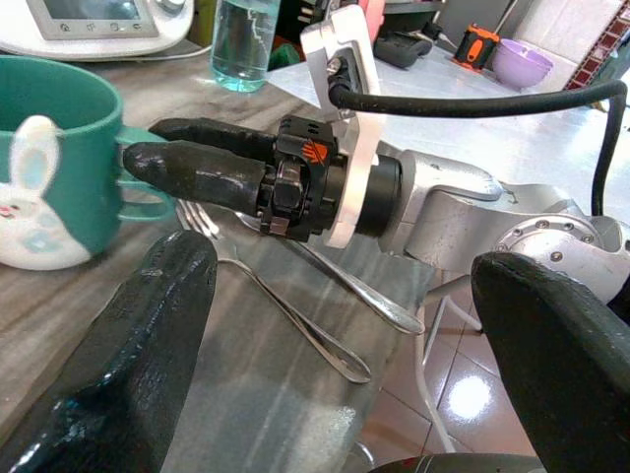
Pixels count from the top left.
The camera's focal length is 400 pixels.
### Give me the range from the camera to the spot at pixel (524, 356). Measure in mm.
79mm.

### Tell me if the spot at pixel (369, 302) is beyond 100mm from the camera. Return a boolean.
True

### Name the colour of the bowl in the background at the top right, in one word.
Purple

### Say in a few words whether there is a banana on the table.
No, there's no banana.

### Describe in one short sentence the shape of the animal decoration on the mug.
It is shaped like a rabbit with upright, rounded ears.

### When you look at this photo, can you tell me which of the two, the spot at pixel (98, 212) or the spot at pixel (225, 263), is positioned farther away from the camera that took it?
The spot at pixel (225, 263).

